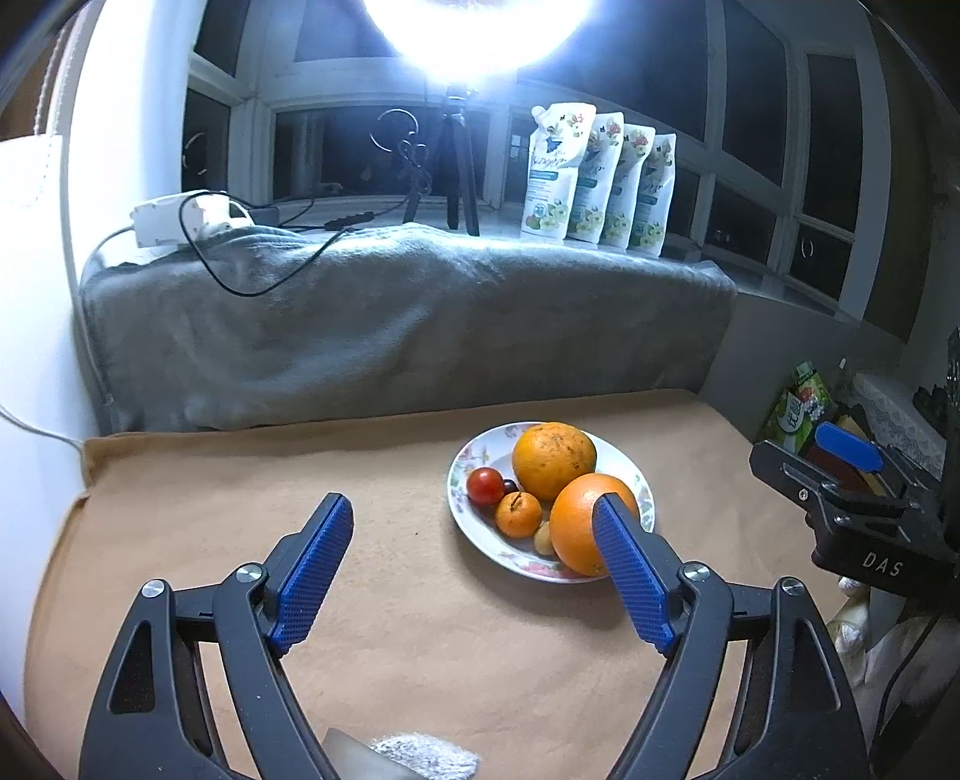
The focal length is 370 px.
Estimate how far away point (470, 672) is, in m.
0.186
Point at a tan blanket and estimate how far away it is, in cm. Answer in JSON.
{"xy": [428, 638], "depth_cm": 20.5}
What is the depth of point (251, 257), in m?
0.257
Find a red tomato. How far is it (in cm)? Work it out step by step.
Pixel: (485, 483)
Edge pixels: (483, 467), (487, 506)
Apparent size = √((487 - 483)² + (506 - 467)²) = 39 px
Actual size ≈ 3.1 cm
Distance from the camera = focal length × actual size / apparent size = 370 × 3.1 / 39 = 29.4 cm
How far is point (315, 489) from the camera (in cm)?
30.0
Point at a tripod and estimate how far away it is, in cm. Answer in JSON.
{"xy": [451, 128], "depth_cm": 34.2}
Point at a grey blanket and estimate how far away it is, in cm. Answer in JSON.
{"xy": [411, 318], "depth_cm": 31.8}
